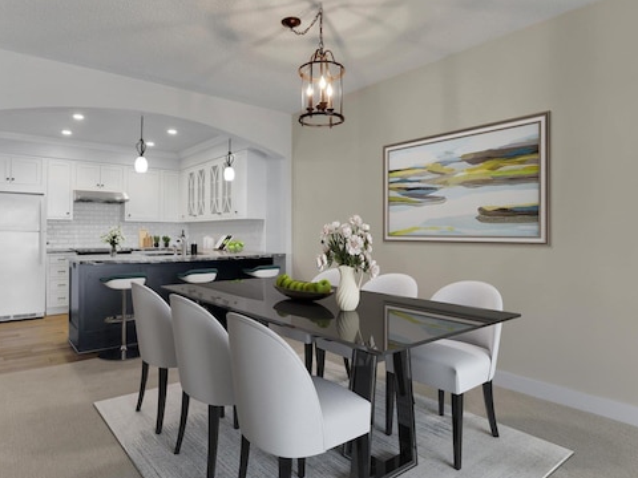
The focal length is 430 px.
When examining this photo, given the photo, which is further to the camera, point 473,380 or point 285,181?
point 285,181

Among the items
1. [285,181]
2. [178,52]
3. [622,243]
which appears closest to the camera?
[622,243]

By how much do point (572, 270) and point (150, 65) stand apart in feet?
12.2

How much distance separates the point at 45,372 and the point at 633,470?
4.00 meters

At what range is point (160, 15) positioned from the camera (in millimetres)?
2841

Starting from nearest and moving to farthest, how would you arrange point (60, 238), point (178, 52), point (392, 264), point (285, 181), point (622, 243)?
1. point (622, 243)
2. point (178, 52)
3. point (392, 264)
4. point (285, 181)
5. point (60, 238)

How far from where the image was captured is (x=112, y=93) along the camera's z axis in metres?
3.84

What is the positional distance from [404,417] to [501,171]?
2049mm

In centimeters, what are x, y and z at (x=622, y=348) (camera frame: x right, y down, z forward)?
(191, 69, 284)

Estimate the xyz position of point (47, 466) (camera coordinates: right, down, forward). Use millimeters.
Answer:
(-1371, 1147, 2085)

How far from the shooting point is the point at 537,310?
3219 millimetres

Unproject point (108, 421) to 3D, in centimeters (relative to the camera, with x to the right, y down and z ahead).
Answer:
(-130, 113, 257)

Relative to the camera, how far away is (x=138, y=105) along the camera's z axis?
4.01 meters

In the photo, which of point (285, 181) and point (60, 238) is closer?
point (285, 181)

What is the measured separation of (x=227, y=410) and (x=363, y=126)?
2954 millimetres

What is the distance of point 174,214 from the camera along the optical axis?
24.4 feet

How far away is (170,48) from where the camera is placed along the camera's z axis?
3.34 metres

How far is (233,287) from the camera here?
307cm

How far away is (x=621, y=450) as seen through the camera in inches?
96.5

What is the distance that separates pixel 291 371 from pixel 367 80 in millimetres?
3360

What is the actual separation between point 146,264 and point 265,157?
2.40m

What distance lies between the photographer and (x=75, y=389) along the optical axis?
307 cm
